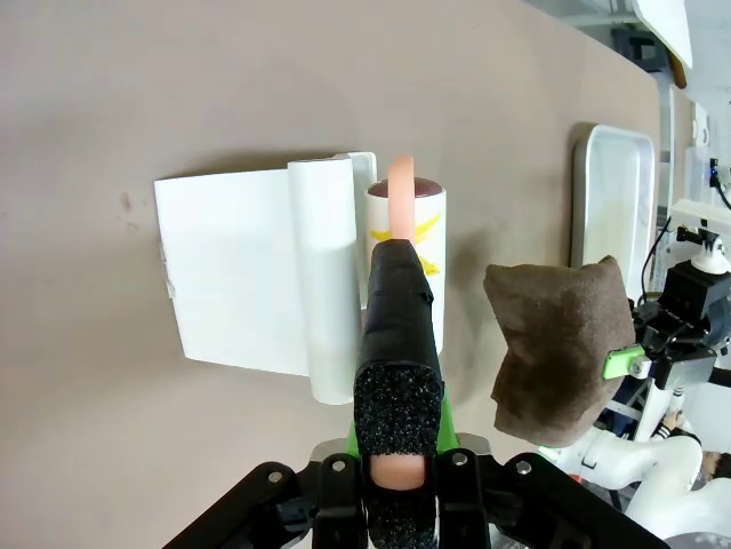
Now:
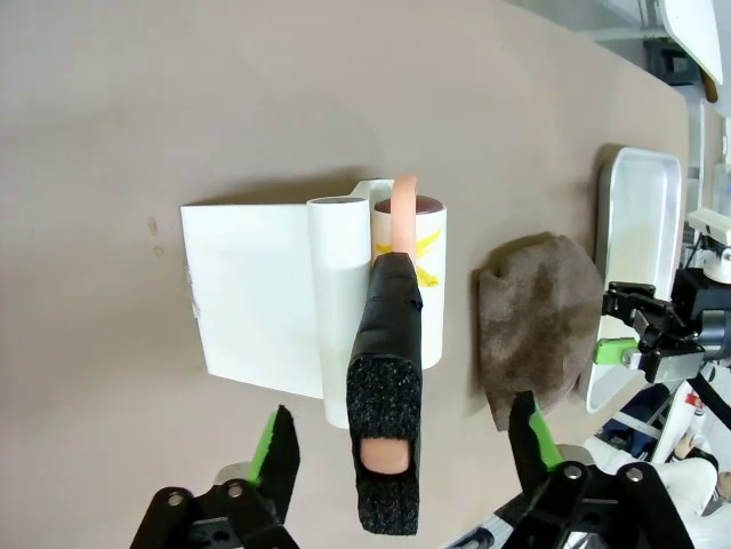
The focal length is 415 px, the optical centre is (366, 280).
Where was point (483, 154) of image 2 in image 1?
[459, 130]
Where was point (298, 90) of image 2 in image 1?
[273, 63]
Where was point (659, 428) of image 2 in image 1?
[639, 409]
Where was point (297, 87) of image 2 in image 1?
[272, 60]
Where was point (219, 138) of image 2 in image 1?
[193, 111]
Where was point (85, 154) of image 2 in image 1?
[55, 130]
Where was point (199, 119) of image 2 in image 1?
[172, 92]
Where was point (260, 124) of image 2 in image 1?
[235, 96]
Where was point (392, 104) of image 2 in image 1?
[367, 78]
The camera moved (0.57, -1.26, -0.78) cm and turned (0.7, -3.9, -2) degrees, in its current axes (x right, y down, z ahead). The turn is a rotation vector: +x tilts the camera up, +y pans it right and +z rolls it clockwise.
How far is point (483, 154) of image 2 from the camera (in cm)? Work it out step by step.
Match in image 1: (459, 130)
Lens distortion: too large to triangulate
Depth ≈ 31.8 cm
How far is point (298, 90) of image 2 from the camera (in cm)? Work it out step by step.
Match in image 1: (273, 63)
Lens distortion: too large to triangulate
Depth ≈ 22.8 cm
